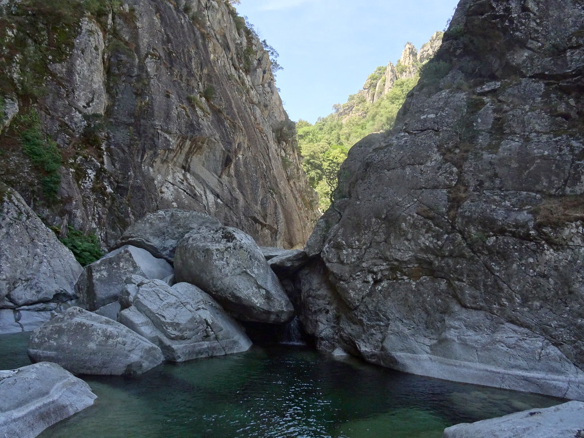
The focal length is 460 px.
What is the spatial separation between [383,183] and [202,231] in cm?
546

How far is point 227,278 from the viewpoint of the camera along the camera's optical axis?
12.5 metres

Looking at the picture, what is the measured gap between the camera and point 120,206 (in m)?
19.7

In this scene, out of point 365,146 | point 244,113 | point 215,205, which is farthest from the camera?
point 244,113

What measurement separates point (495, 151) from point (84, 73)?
55.6 feet

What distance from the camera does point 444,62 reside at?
48.1 feet

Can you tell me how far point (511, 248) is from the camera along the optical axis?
10281mm

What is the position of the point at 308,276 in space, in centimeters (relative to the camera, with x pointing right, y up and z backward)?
(50, -179, -1408)

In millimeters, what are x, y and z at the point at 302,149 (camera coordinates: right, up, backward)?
(1352, 8954, -58375)

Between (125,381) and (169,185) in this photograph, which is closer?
(125,381)

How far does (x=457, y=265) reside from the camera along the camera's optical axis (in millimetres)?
10906

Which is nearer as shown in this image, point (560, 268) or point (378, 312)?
point (560, 268)

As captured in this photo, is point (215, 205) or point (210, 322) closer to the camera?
point (210, 322)

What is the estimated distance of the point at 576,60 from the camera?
11641mm

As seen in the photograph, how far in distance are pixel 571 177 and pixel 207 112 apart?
19473 millimetres

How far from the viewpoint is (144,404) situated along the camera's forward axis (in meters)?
7.55

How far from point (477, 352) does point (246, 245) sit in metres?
6.60

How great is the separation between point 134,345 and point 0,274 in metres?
5.82

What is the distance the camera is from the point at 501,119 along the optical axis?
12039 millimetres

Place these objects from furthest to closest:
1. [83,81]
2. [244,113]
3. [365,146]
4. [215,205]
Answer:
1. [244,113]
2. [215,205]
3. [83,81]
4. [365,146]

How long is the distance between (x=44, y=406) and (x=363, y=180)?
963 cm

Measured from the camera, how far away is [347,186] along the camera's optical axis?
14.7 metres

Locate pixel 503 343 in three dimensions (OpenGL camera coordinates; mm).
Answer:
(4519, -2653, -9742)
